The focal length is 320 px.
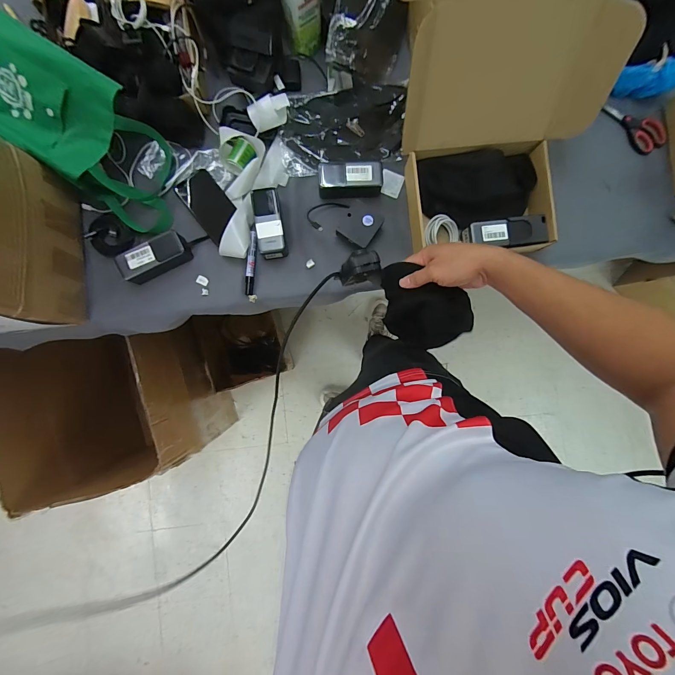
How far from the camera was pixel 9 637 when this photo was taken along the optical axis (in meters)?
1.286

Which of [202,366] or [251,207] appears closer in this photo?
[251,207]

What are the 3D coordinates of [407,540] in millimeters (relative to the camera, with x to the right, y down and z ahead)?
(46, 135, 216)

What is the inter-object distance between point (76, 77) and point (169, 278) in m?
0.352

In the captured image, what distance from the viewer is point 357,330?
1420mm

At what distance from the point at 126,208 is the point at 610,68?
2.984 feet

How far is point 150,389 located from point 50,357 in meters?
0.379

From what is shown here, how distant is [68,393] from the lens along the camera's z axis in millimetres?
964

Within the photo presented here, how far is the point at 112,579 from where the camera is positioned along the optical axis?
4.316 feet

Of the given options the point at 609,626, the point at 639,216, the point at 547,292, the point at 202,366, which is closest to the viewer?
the point at 609,626

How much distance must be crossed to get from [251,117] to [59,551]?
1.782m

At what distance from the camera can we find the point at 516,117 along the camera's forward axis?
641 mm

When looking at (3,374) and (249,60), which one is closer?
(249,60)

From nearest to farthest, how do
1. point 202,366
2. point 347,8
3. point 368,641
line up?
point 368,641
point 347,8
point 202,366

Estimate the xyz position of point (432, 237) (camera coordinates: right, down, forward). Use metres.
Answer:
(0.188, -0.198, 0.644)

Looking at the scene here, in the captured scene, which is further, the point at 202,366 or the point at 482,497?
the point at 202,366

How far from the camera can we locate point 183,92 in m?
0.630

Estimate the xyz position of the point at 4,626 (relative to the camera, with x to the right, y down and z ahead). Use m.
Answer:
(-1.326, 1.151, 1.294)

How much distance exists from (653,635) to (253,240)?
27.17 inches

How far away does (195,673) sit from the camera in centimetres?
133.6

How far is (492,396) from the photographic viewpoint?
1.330 m

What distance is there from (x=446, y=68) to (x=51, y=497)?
54.22 inches

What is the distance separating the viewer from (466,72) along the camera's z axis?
2.066ft
